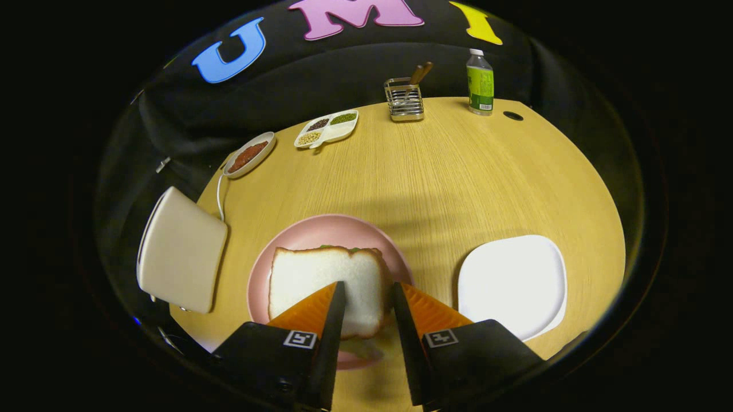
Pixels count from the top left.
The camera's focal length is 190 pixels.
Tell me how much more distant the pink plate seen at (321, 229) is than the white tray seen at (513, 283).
Approx. 3.5 inches
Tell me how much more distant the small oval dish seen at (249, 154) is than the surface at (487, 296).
Approx. 12.1 inches
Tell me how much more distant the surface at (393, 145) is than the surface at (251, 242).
Approx. 1.9 inches
